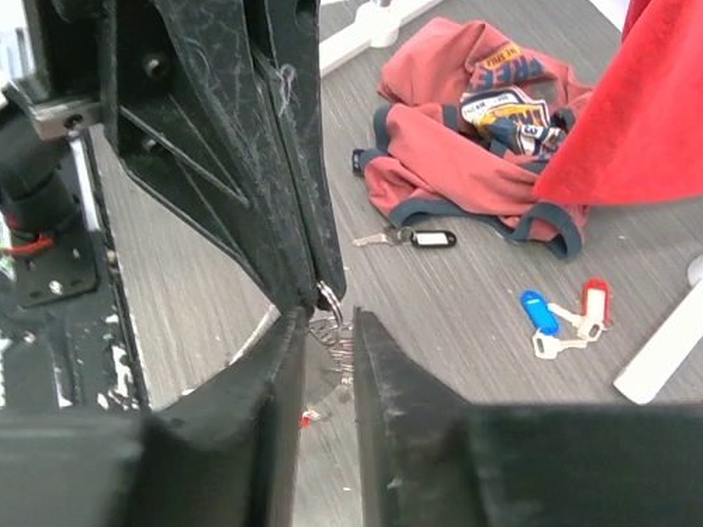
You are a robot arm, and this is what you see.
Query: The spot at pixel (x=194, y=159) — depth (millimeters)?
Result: 154
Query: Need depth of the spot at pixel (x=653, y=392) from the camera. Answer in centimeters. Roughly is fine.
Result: 47
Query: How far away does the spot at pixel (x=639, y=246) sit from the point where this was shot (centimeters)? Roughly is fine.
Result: 57
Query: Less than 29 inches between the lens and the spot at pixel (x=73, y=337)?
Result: Yes.
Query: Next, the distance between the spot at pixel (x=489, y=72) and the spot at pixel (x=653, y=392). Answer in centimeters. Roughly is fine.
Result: 34
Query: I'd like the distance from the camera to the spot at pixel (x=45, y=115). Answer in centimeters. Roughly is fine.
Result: 15
